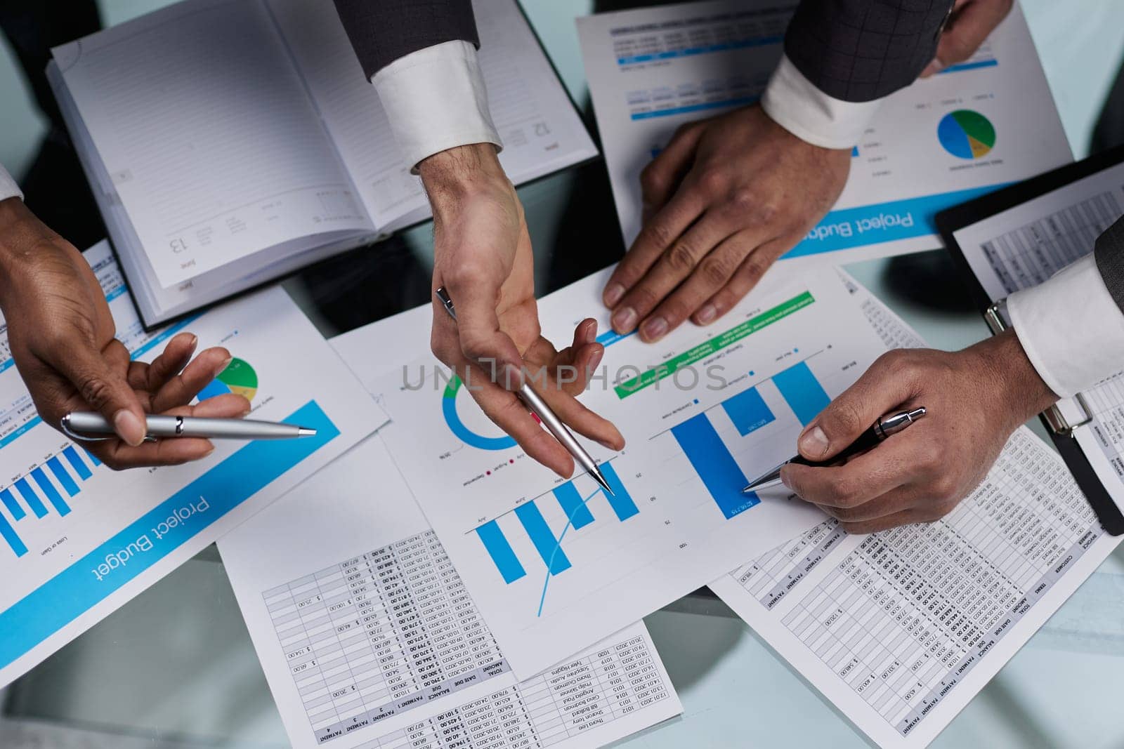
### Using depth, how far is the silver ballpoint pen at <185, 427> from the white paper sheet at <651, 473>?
approx 26.7 cm

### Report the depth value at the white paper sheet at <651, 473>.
It's about 77.0 cm away.

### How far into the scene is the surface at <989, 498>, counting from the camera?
Roughly 77.1 cm.

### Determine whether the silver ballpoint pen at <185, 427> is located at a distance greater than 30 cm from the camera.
yes

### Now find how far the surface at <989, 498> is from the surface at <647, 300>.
Estimated: 23.6 cm.

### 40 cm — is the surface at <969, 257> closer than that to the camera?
no

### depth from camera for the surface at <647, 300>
80.1 cm.

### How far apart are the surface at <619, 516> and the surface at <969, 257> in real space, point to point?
Looks like 28.6 cm.

